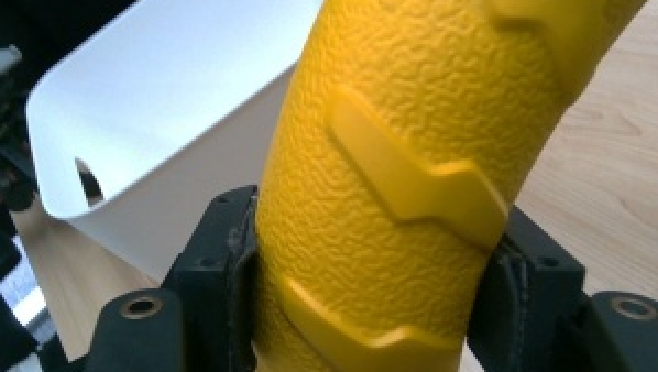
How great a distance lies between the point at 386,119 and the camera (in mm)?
62

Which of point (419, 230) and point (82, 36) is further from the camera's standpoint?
point (82, 36)

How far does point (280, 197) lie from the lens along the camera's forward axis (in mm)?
73

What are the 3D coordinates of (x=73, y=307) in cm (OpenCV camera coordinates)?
(-22.3, 10.6, 40.8)

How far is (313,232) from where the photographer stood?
2.72 inches

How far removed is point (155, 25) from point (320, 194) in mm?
345

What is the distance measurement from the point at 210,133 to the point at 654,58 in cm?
30.3

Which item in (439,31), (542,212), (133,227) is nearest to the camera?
(439,31)

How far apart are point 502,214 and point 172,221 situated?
21.4 centimetres

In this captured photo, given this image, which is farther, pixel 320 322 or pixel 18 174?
pixel 18 174

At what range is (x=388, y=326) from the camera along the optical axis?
0.070 metres

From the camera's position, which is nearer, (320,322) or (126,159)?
(320,322)

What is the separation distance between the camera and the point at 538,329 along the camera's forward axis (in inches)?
2.77

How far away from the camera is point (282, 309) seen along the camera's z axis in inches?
2.90

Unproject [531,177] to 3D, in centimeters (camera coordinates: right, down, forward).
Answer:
(13.1, -0.6, 31.3)

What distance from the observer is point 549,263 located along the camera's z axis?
71 millimetres

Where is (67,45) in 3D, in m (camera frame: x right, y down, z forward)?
(-0.706, -0.380, 1.270)

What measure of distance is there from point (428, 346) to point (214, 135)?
0.612 ft

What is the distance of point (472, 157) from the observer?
63 mm

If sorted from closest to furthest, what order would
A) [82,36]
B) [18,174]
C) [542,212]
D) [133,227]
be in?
[133,227]
[542,212]
[18,174]
[82,36]

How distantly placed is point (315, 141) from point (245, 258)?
2.2cm

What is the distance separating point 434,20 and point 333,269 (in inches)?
1.41

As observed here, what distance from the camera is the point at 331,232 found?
0.068 m
